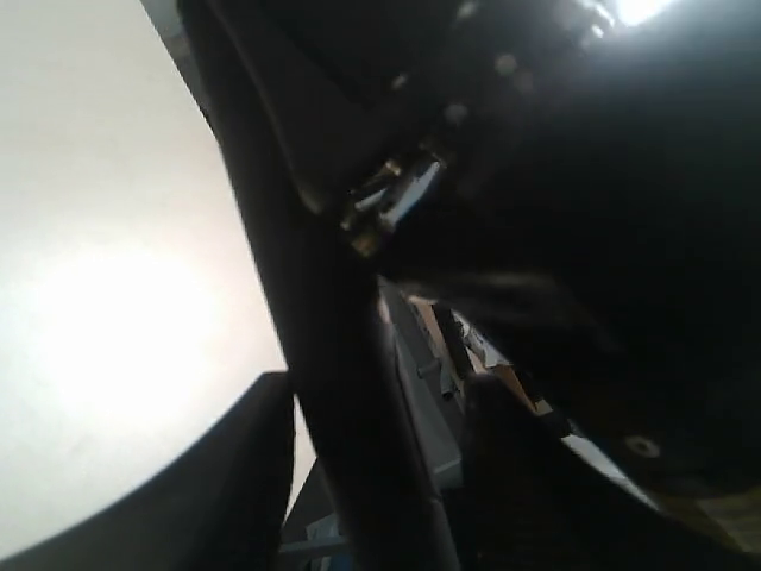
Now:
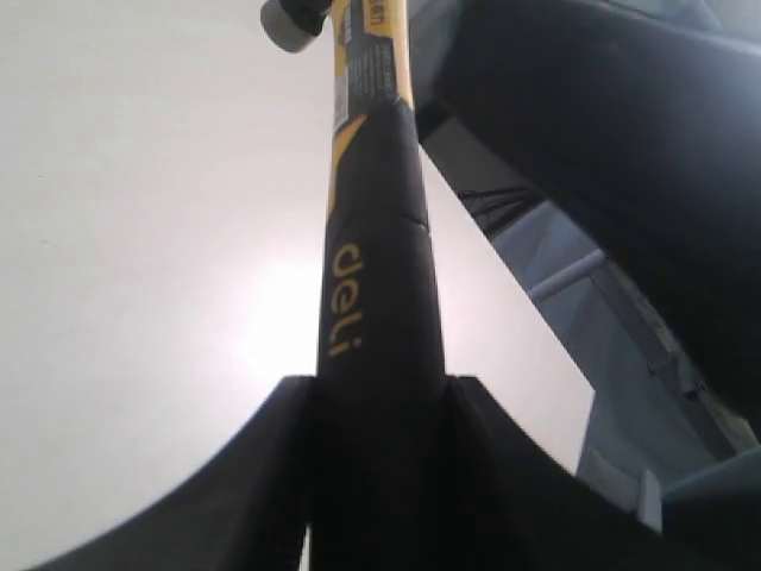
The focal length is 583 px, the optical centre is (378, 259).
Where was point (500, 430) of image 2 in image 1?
on the gripper
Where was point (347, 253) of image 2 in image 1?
moved
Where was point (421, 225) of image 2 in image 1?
moved
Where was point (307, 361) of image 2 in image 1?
[1, 320]
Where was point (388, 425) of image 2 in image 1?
moved
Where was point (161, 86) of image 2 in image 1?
out of view
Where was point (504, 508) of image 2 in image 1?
on the gripper
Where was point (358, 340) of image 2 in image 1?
moved
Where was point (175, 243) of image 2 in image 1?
out of view
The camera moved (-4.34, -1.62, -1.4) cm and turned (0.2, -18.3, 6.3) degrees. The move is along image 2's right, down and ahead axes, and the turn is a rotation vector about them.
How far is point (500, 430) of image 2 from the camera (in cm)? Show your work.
Same point in image 1: it moves with the camera, so can't triangulate
Depth by eye ≈ 9.2 cm
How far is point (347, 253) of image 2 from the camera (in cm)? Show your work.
Same point in image 1: it moved, so can't triangulate
Depth by eye ≈ 12.2 cm
